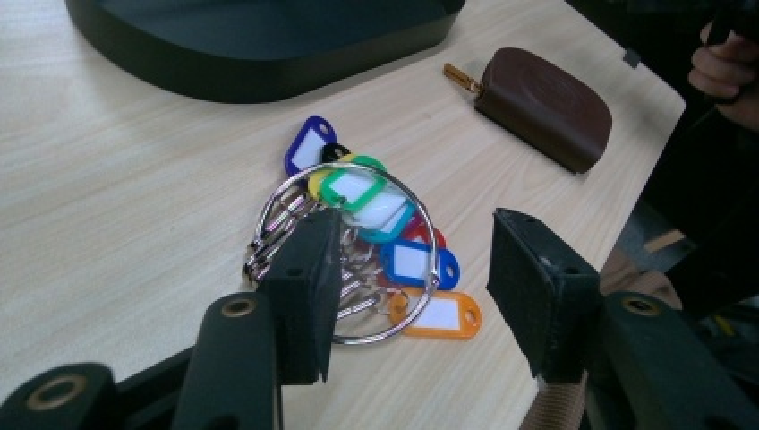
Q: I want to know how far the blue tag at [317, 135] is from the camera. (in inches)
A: 8.3 in
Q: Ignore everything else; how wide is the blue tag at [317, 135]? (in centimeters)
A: 1.5 cm
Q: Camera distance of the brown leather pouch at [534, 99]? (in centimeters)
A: 28.0 cm
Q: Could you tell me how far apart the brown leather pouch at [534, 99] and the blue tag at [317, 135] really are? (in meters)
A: 0.166 m
